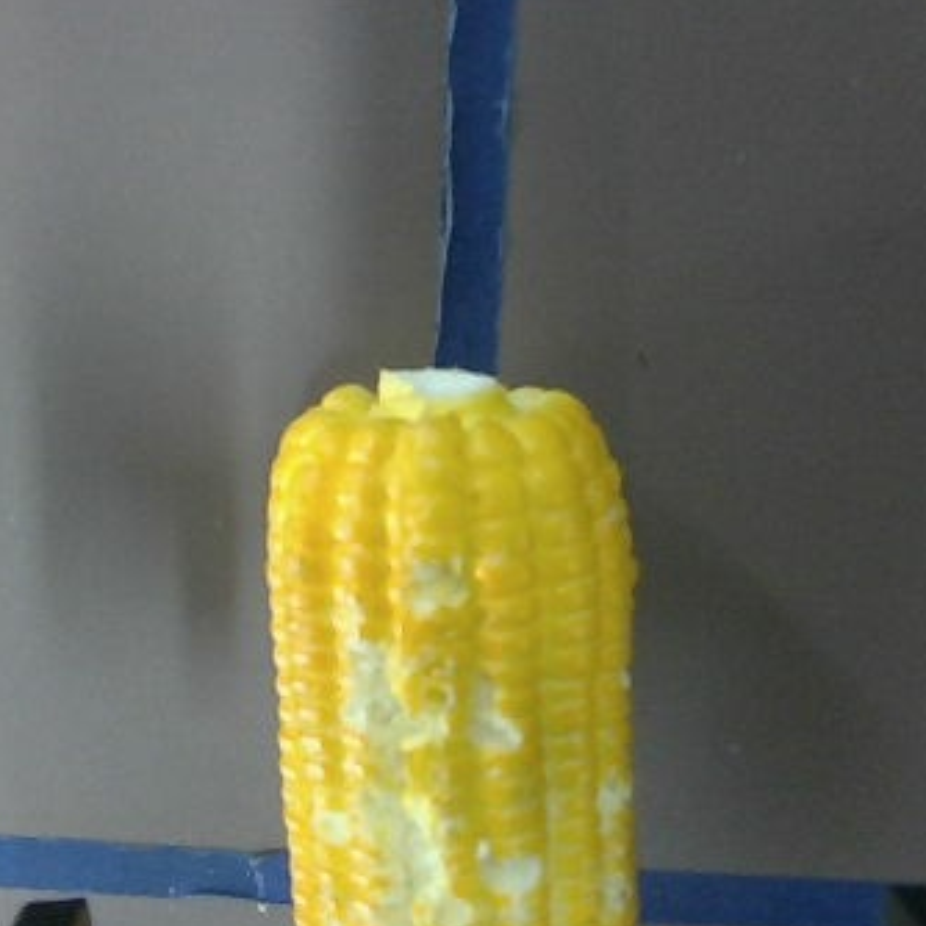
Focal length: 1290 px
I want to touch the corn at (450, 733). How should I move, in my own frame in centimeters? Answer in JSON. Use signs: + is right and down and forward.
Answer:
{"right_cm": -0.3, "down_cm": -2.2, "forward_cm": 0.5}
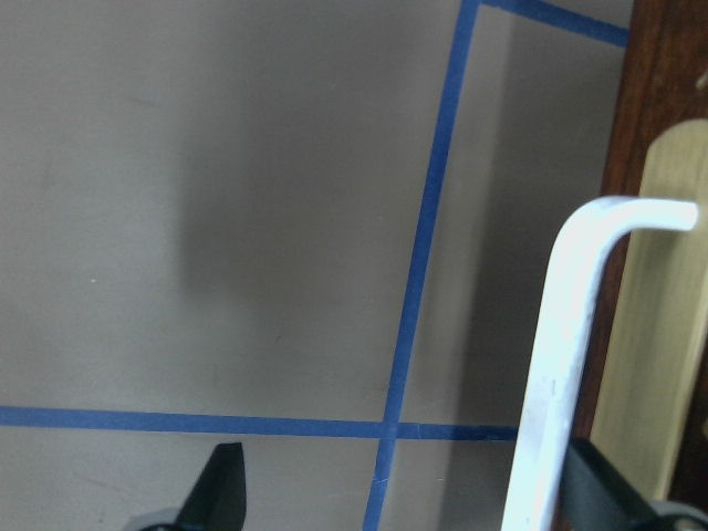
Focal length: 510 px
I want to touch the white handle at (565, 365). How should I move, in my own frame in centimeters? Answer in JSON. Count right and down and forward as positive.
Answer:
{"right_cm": 4.0, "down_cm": -3.7, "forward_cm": -2.9}
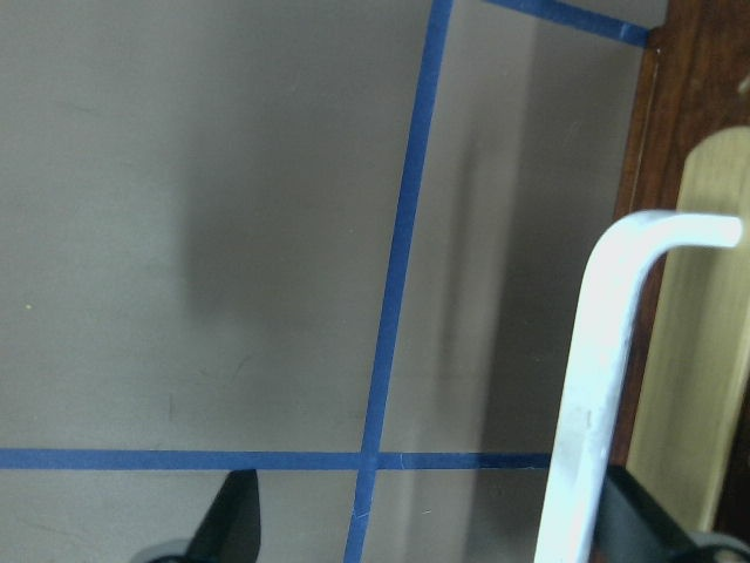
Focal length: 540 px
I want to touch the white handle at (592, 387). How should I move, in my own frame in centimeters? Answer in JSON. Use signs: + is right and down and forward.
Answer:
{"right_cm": 4.1, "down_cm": -3.4, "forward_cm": -2.0}
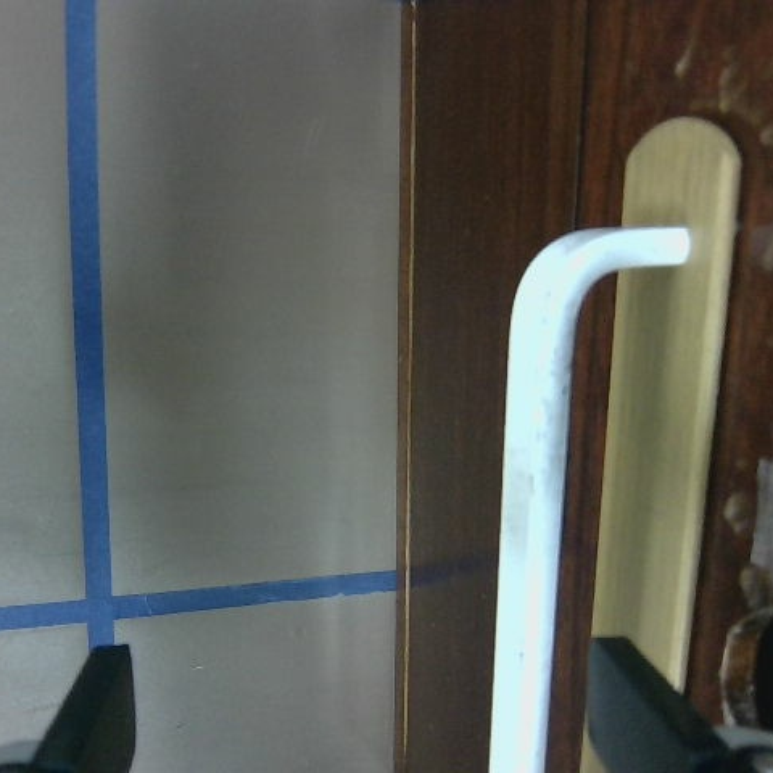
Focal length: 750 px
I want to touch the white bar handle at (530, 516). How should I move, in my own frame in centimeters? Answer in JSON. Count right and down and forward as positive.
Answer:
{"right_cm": 3.6, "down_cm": -3.2, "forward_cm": -0.2}
